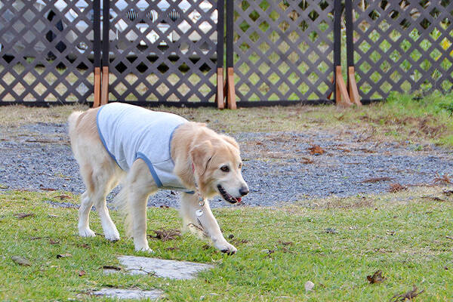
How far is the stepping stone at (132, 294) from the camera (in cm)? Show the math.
Endpoints: (91, 292), (163, 295)
Physical size: about 32.7 cm
Size in the image = sqrt((163 - 91)^2 + (295 - 292)^2) = 72 px
Focal length: about 1280 px
Depth = focal length * physical size / size in the image = 1280 * 32.7 / 72 = 581.3 cm
